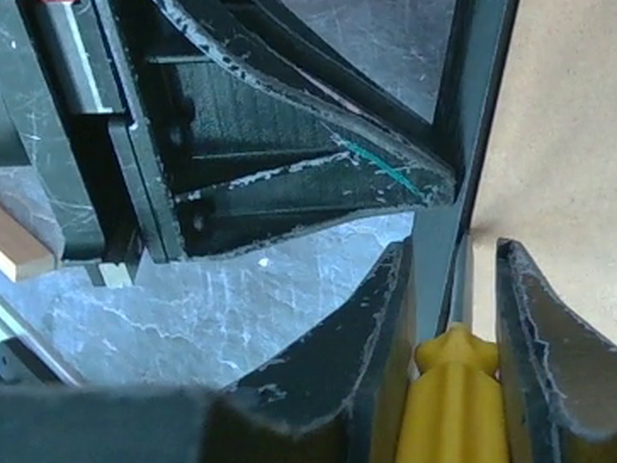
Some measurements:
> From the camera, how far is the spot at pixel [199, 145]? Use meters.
0.206 meters
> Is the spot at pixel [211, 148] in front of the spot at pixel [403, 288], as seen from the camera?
no
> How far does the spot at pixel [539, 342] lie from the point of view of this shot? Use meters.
0.089 meters
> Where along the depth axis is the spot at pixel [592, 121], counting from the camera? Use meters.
0.189 meters
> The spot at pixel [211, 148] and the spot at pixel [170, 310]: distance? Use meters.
0.222 meters
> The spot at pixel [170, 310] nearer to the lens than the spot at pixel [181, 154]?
no
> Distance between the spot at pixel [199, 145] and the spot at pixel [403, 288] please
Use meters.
0.105 meters
